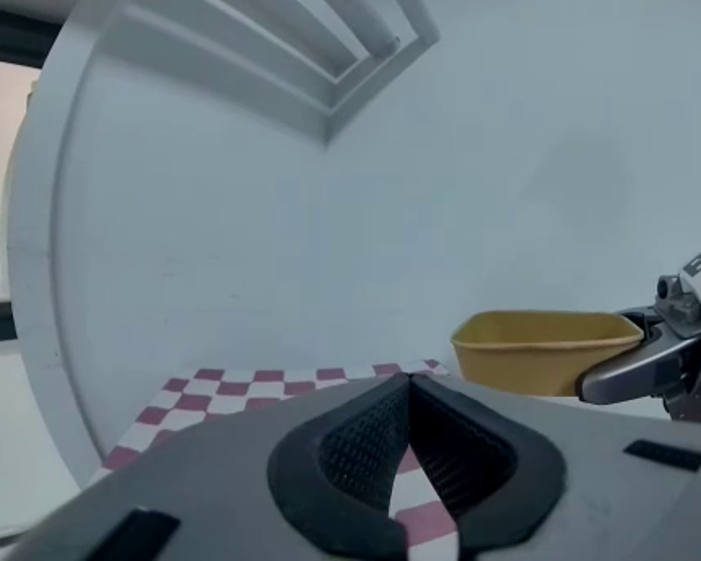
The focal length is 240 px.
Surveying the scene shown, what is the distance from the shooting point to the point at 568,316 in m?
0.208

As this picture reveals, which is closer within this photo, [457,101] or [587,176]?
[587,176]

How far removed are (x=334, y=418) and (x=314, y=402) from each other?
1.4cm

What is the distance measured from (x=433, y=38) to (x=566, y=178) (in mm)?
772

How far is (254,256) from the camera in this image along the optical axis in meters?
0.888

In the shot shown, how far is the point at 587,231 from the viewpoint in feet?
1.580

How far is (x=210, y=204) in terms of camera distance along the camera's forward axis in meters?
0.730

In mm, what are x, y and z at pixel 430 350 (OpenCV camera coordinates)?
(278, 258, 842)

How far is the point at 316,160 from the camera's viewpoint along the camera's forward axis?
103.0 centimetres

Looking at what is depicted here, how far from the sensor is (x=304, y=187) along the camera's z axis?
1.015m

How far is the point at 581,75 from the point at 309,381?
1.271m

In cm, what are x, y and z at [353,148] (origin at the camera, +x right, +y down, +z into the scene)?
(-0.3, -55.7, 96.1)

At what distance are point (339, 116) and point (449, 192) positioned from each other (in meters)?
0.666

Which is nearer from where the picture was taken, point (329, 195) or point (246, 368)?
point (246, 368)

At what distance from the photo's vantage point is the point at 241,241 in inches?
33.02

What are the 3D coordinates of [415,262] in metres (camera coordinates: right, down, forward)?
(0.228, -0.062, 0.841)

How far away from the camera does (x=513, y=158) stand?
1.932 ft

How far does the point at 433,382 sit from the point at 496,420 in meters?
0.036

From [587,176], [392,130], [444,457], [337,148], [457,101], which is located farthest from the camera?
[337,148]

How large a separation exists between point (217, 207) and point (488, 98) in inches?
38.10

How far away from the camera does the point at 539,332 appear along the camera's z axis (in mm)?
233

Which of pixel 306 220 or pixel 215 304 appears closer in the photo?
pixel 215 304

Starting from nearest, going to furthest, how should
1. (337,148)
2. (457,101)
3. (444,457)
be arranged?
(444,457) → (457,101) → (337,148)
